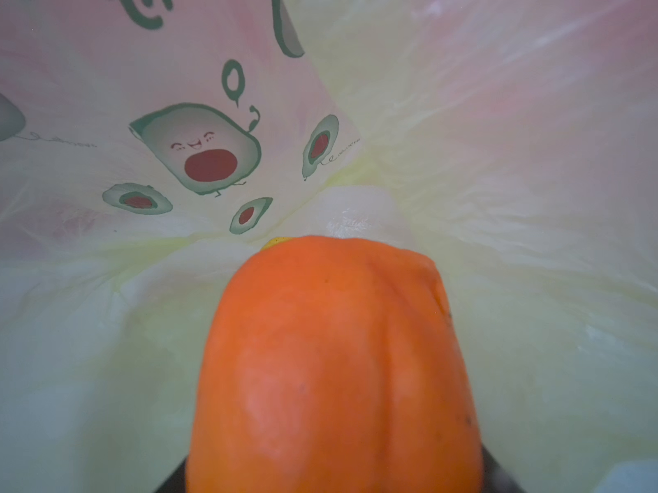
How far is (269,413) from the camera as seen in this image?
0.183 ft

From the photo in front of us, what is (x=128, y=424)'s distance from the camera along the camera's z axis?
194mm

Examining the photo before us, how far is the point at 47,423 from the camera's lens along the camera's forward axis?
19.7cm

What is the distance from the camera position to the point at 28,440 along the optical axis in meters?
0.191

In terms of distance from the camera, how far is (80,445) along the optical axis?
0.613 feet

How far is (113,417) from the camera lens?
0.198 meters

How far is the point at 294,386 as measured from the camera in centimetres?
5.8

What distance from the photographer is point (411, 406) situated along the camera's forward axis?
6.1 cm

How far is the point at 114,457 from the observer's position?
0.181 m
